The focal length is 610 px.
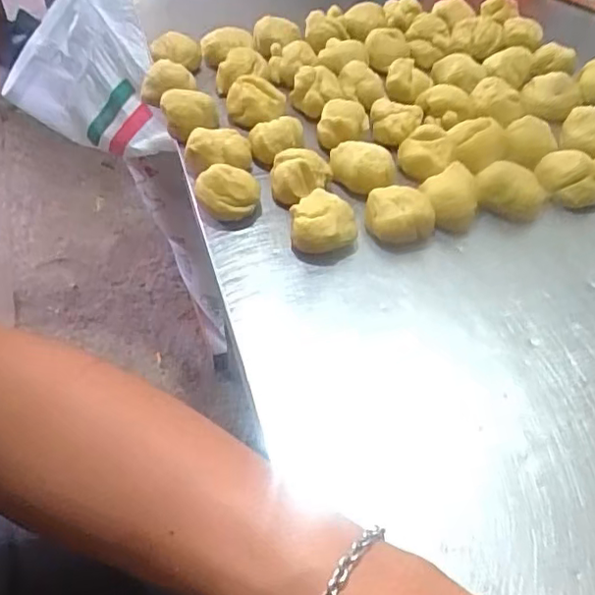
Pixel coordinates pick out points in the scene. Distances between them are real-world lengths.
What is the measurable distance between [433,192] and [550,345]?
12.8cm

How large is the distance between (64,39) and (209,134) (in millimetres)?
455

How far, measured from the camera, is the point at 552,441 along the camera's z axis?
324 mm

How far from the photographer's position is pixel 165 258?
58.25 inches

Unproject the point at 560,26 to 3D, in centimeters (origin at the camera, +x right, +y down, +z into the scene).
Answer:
(29.0, -30.0, 67.3)

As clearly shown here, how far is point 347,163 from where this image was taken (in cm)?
43.7

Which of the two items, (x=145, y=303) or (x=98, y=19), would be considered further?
(x=145, y=303)

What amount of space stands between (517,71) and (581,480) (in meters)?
0.370

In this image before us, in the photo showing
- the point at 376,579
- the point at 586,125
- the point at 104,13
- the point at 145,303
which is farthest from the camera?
the point at 145,303

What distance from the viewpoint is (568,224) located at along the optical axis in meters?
0.441

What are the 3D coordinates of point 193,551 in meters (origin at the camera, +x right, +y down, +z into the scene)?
(-0.043, 0.105, 0.252)

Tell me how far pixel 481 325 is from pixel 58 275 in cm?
125.0

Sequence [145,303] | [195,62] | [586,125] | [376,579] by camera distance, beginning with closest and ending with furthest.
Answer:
1. [376,579]
2. [586,125]
3. [195,62]
4. [145,303]

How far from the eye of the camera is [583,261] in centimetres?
41.6

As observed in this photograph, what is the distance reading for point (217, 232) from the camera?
16.68 inches

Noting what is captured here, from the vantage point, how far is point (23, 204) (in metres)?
1.510

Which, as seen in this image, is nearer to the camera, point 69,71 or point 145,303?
point 69,71

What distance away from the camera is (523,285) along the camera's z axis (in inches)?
15.53

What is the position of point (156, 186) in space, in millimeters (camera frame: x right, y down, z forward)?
(-227, -179, 979)

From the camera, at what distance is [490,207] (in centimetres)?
42.7

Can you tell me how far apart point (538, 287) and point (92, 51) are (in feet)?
2.230

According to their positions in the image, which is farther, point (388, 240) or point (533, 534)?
point (388, 240)

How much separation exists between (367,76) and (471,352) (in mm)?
269
